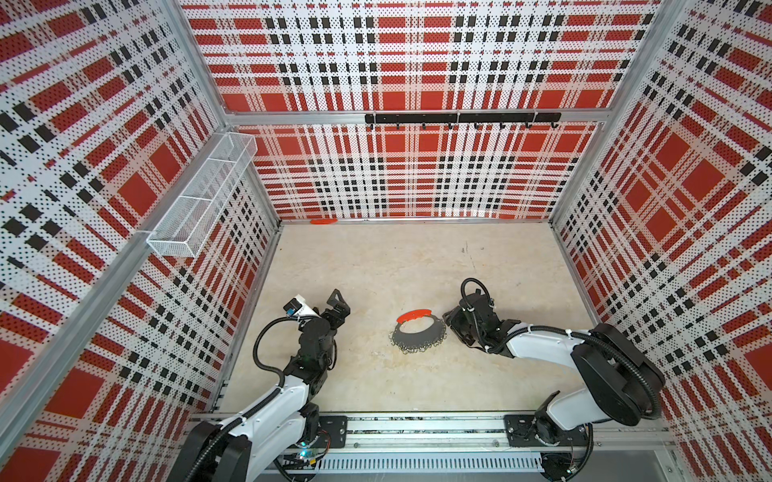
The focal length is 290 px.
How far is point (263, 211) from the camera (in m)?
1.191
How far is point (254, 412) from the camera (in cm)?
49.4
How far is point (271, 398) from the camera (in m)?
0.534
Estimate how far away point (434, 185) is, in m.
1.183
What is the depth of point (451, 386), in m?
0.830
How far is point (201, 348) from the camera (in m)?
0.825
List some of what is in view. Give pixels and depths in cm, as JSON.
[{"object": "white wire mesh basket", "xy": [200, 205], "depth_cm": 75.9}]
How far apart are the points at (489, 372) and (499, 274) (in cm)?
35.9
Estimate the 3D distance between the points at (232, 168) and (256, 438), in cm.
65.6
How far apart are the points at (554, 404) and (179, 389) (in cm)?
89.1
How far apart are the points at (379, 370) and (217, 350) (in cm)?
50.1
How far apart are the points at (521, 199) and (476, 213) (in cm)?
19.1
